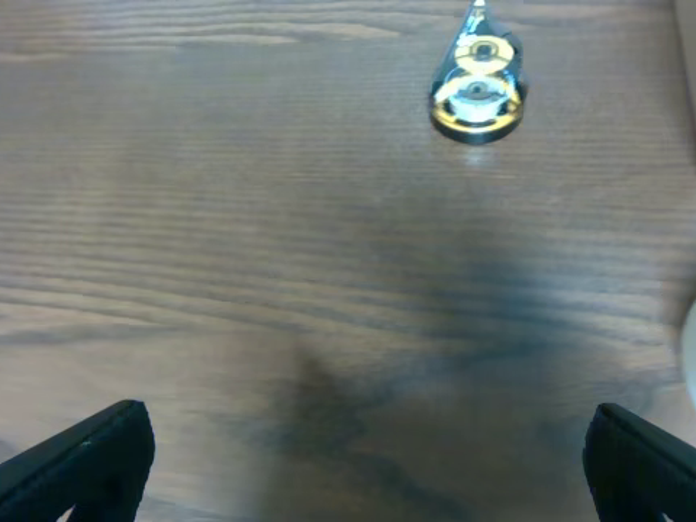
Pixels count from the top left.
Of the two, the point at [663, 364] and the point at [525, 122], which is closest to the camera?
point at [663, 364]
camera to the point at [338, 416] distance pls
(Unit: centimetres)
17
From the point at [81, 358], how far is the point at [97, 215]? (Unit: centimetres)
8
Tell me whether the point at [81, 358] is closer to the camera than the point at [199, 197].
yes
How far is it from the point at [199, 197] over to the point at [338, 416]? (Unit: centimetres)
13
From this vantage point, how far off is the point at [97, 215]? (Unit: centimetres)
24
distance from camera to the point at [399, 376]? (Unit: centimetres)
18
